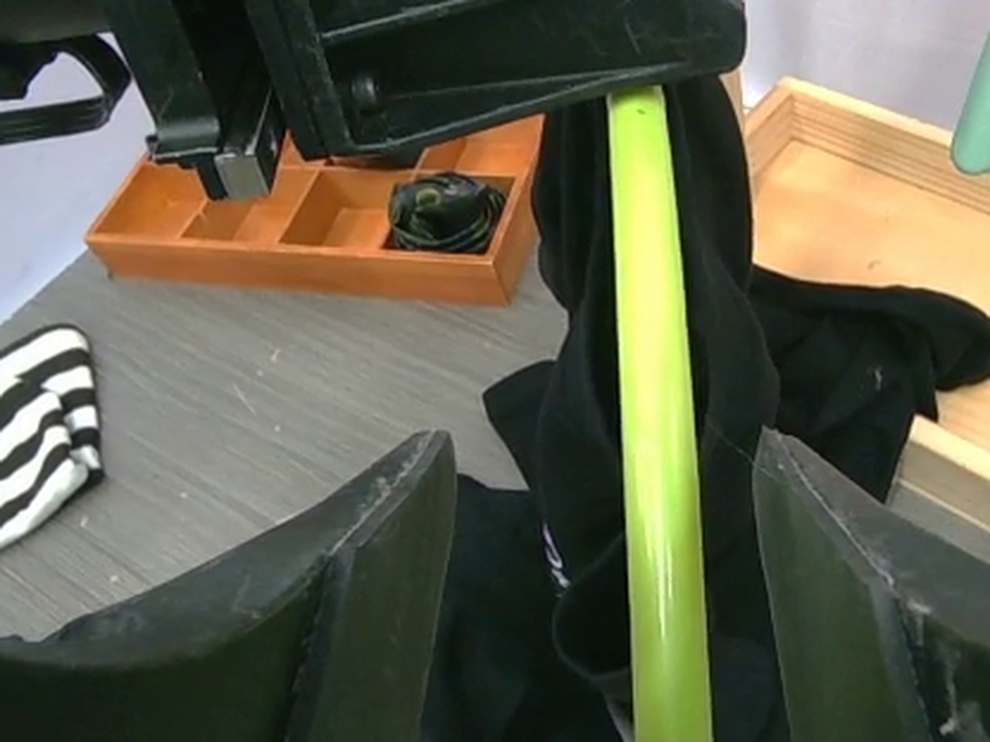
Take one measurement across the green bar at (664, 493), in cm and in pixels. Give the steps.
True size ≈ 1.1 cm
Edge pixels: (626, 495), (697, 492)
Size in pixels = √((697 - 626)² + (495 - 492)²) = 71 px
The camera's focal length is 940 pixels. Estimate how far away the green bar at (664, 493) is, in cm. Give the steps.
Distance = focal length · true size / size in pixels = 940 · 1.1 / 71 = 14.6 cm
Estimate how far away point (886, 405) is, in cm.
50.8
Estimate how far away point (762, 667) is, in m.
0.418
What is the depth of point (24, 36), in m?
0.154
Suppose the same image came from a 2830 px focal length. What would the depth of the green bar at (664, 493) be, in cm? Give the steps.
Distance = focal length · true size / size in pixels = 2830 · 1.1 / 71 = 43.8 cm
